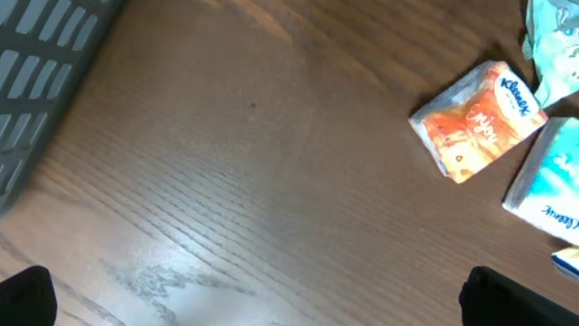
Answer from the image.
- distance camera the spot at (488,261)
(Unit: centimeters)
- 32.6 cm
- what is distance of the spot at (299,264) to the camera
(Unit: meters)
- 0.324 m
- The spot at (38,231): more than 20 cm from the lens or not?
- yep
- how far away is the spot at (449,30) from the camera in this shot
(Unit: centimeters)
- 31.4 cm
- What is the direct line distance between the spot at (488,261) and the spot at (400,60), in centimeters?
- 16.2 cm
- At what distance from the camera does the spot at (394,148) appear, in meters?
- 0.319 m
